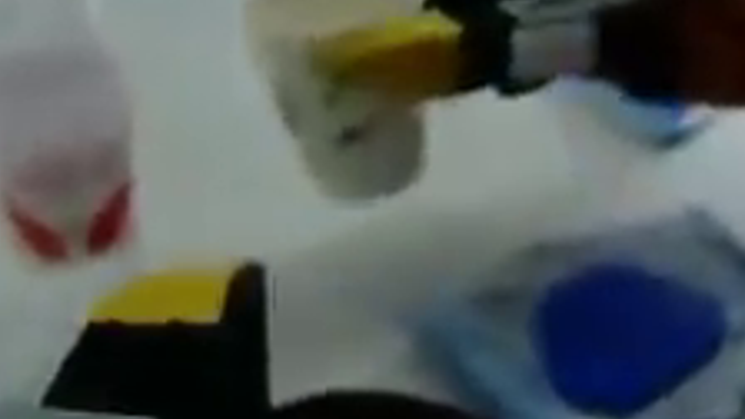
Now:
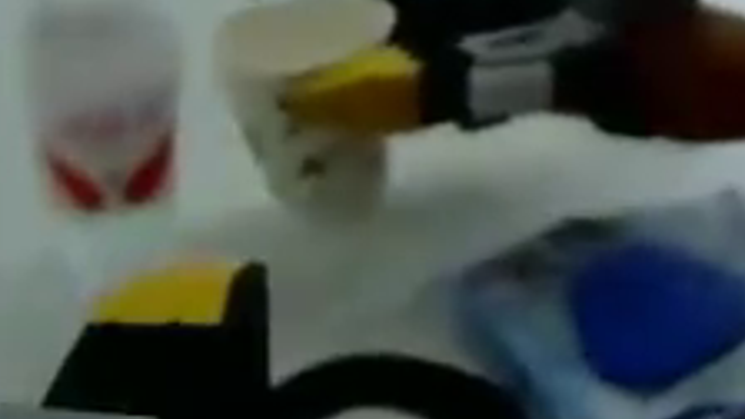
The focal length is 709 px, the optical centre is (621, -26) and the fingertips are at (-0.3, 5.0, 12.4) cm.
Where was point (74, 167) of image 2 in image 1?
[34, 217]
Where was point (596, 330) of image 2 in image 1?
[567, 357]
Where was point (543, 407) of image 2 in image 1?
out of view
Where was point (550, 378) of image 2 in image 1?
[522, 407]
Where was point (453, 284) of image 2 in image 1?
[423, 316]
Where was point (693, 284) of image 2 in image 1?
[661, 303]
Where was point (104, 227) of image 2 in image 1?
[65, 276]
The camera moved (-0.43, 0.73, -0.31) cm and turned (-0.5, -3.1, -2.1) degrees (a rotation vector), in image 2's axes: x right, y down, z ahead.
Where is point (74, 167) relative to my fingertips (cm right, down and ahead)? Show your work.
In image 1: (34, 217)
Lens distortion: too large to triangulate
Depth ≈ 16.3 cm
Right of the camera ≈ -16.8 cm
Down from the camera ≈ 5.9 cm
Offset = (right, down, depth) - fingertips = (-16.8, 5.9, 16.3) - (-0.3, 5.0, 12.4) = (-16.5, 0.9, 3.9) cm
Between the fingers? no
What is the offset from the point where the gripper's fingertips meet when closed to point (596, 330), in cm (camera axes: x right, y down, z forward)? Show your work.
In image 1: (567, 357)
Lens distortion: too large to triangulate
Depth ≈ 28.6 cm
Right of the camera ≈ -1.1 cm
Down from the camera ≈ 15.8 cm
Offset = (right, down, depth) - fingertips = (-1.1, 15.8, 28.6) - (-0.3, 5.0, 12.4) = (-0.8, 10.8, 16.2) cm
Between the fingers? no
